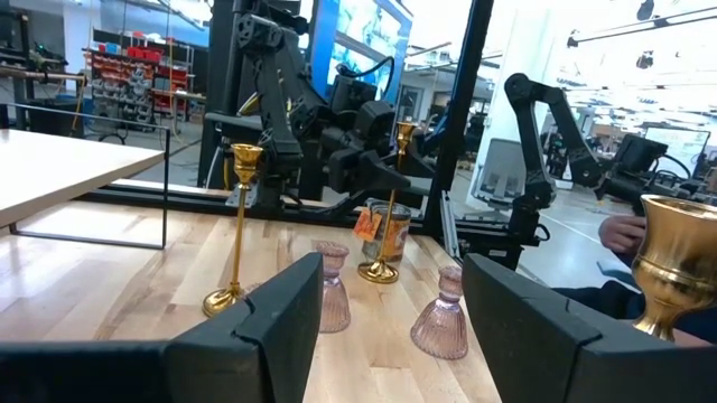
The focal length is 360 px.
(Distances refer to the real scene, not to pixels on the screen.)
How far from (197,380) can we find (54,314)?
0.376m

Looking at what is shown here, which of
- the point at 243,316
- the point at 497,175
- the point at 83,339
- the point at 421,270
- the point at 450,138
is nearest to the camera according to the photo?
the point at 243,316

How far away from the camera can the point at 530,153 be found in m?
0.815

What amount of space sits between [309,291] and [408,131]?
43.4 cm

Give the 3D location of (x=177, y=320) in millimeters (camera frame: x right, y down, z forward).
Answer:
(-170, 107, 333)

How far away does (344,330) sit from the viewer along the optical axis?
0.367 metres

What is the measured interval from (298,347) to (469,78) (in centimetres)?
69.8

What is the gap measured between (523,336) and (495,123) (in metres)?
3.561

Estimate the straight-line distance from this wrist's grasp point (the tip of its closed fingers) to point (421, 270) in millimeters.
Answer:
447

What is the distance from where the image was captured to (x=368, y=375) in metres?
0.311

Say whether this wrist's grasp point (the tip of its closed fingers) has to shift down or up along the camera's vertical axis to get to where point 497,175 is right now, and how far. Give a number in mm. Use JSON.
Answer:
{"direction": "up", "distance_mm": 292}

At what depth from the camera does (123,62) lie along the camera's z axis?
130.89 inches

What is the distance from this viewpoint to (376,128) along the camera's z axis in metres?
0.505

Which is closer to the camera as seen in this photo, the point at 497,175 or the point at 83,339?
the point at 83,339

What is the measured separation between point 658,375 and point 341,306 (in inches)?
14.17

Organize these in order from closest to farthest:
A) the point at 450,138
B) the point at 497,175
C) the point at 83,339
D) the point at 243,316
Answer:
the point at 243,316
the point at 83,339
the point at 450,138
the point at 497,175

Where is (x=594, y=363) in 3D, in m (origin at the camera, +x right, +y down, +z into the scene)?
(0.036, 0.024, 0.055)

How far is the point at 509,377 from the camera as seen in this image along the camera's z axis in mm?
80

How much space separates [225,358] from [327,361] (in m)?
0.295

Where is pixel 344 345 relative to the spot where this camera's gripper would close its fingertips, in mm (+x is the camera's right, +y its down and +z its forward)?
(-26, 113, 230)

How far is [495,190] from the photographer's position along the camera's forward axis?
336.5 centimetres

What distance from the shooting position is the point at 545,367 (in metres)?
0.067

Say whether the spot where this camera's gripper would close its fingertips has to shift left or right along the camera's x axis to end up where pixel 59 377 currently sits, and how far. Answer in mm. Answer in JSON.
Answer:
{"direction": "left", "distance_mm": 40}

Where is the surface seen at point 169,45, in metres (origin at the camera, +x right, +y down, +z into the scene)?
(-1.785, -1.485, 3.345)

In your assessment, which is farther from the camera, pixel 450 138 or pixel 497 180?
pixel 497 180

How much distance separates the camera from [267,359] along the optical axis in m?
0.061

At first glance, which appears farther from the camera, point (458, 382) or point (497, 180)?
point (497, 180)
